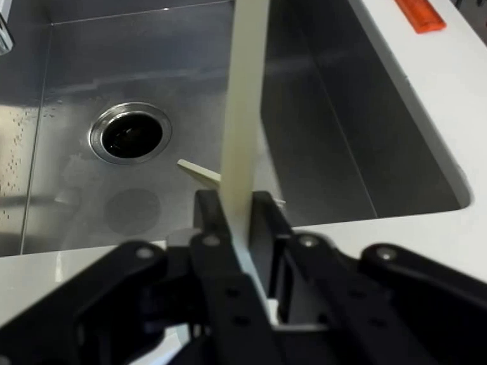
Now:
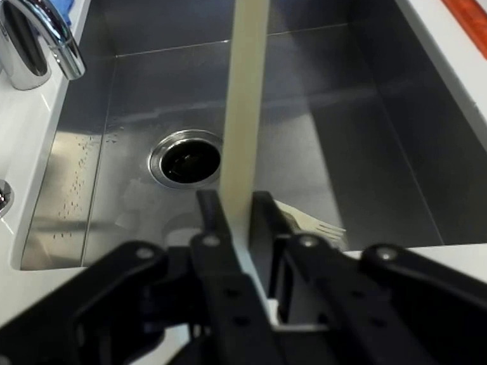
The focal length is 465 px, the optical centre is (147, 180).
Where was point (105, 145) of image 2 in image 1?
[42, 120]
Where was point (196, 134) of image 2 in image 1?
[137, 107]
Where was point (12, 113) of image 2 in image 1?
out of view
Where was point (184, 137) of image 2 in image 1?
[125, 110]
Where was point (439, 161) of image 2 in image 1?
[372, 132]
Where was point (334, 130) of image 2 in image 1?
[273, 101]
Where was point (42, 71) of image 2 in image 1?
out of view
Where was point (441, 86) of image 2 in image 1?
[374, 59]
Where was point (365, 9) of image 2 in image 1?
out of view
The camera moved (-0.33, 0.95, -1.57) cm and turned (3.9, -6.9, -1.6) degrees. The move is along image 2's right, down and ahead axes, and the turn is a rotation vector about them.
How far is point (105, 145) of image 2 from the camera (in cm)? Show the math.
Same point in image 1: (42, 120)
Lens distortion: small
Without the rotation = (42, 120) rotated by (-3.9, 6.9, 1.6) degrees = (101, 151)
Shift in y = 151 - 145 = 6 px, too small to triangulate
Depth by eye ≈ 73.3 cm
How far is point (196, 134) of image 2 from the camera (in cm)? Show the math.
Same point in image 1: (137, 107)
Lens distortion: small
Without the rotation = (137, 107) rotated by (-3.9, 6.9, 1.6) degrees = (195, 139)
Shift in y = 139 - 134 = 5 px, too small to triangulate
Depth by eye ≈ 71.3 cm
